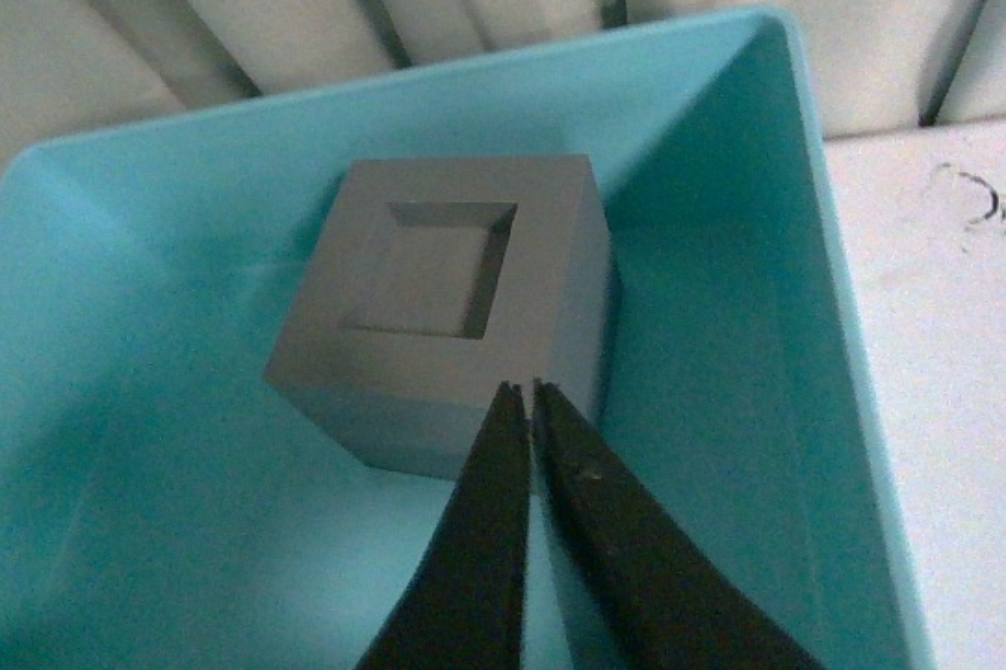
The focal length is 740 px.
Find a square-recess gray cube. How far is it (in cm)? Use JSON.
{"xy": [463, 275], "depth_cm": 23.7}
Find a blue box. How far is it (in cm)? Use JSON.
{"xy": [84, 485], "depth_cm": 34.2}
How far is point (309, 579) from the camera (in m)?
0.279
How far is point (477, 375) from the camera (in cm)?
20.6
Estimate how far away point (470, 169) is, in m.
0.256
